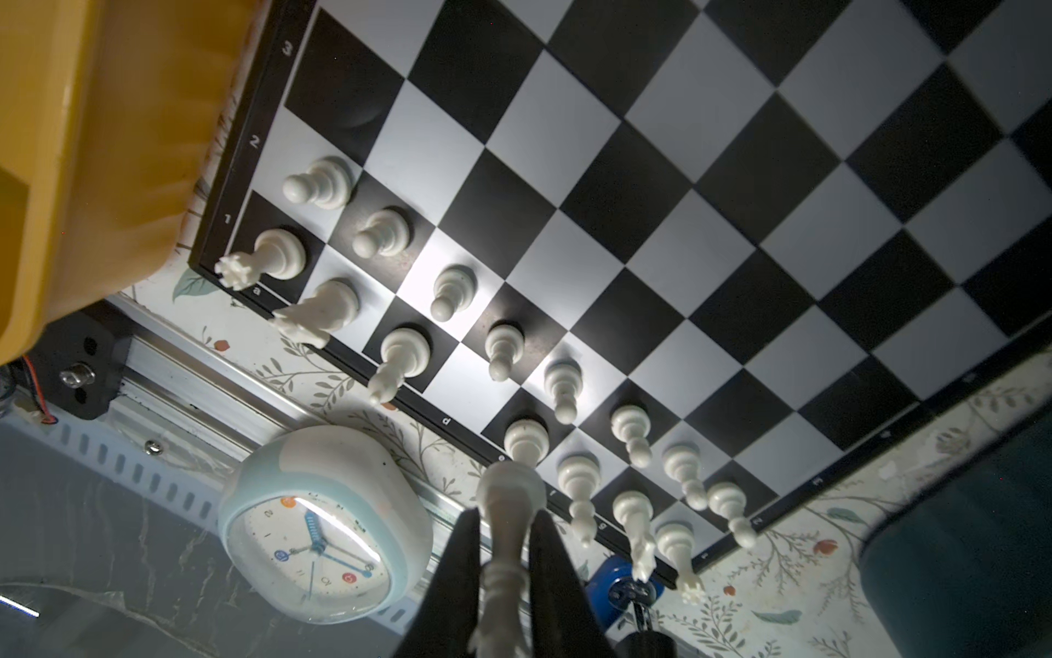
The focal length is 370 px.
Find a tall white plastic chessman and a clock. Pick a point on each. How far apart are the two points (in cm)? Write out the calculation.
Tall white plastic chessman: at (279, 256), depth ~ 13.6 cm
Clock: at (323, 517), depth ~ 18.0 cm
Offset across the image ~ 11.2 cm
Depth offset = 18.0 - 13.6 = 4.4 cm
Straight-line distance = sqrt(offset across the image**2 + depth offset**2) = sqrt(11.2**2 + 4.4**2) = 12.0 cm
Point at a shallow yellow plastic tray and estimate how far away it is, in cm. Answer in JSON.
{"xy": [115, 74], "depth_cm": 9.2}
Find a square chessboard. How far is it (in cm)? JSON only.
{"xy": [739, 197], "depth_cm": 12.3}
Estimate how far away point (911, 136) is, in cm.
11.3
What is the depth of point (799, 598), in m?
0.22
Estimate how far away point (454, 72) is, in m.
0.12
